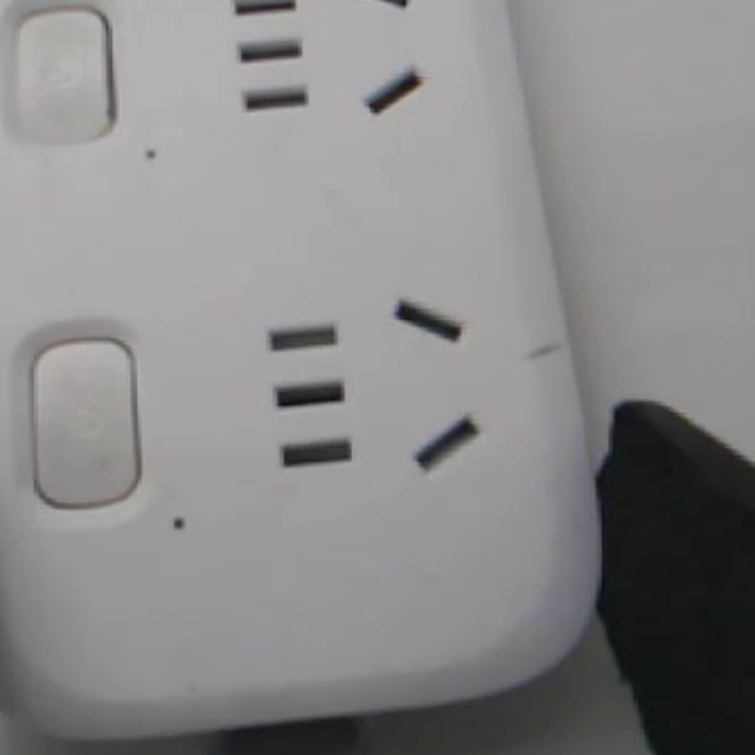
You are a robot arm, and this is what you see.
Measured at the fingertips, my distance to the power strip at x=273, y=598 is 1.1 centimeters.
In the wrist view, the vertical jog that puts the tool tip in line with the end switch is 1.4 centimeters up.
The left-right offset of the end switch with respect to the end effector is 2.0 centimeters left.
